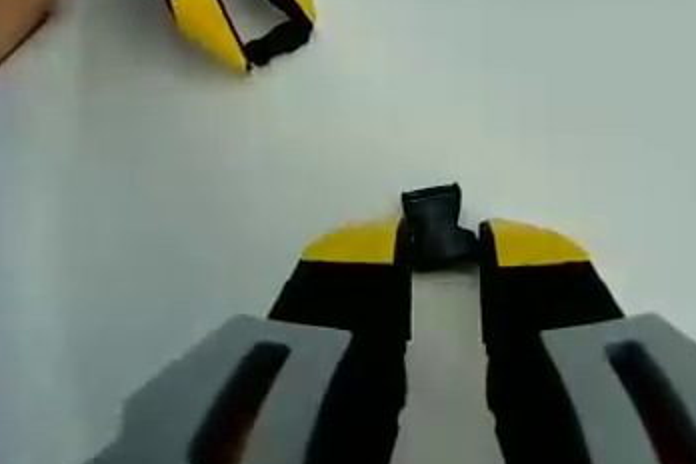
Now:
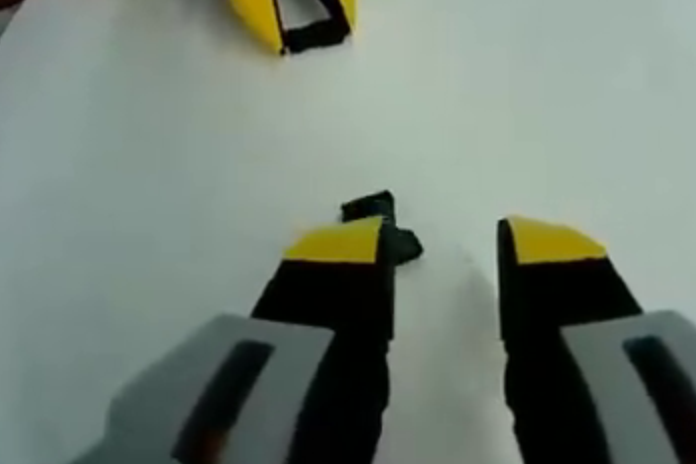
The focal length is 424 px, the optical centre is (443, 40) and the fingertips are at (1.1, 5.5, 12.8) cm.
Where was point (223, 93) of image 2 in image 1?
[194, 124]
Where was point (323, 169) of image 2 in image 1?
[310, 177]
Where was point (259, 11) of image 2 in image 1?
[212, 30]
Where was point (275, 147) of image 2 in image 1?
[259, 172]
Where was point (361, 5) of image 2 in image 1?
out of view
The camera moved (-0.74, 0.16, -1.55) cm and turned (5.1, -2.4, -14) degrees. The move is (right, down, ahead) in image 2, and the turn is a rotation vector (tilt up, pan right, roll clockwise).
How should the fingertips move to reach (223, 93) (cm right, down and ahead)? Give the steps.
In image 1: (194, 124)
Lens distortion: too large to triangulate
Depth ≈ 18.4 cm
Right of the camera ≈ -10.7 cm
Down from the camera ≈ 2.5 cm
From the fingertips = (right, down, depth) - fingertips = (-10.7, 2.5, 18.4) - (1.1, 5.5, 12.8) = (-11.8, -3.0, 5.6) cm
Would closing now pinch that exact spot? no
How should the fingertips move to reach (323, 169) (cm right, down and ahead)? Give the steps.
In image 1: (310, 177)
Lens distortion: too large to triangulate
Depth ≈ 15.9 cm
Right of the camera ≈ -4.8 cm
Down from the camera ≈ 5.1 cm
From the fingertips = (right, down, depth) - fingertips = (-4.8, 5.1, 15.9) - (1.1, 5.5, 12.8) = (-5.9, -0.4, 3.1) cm
Would closing now pinch that exact spot? no
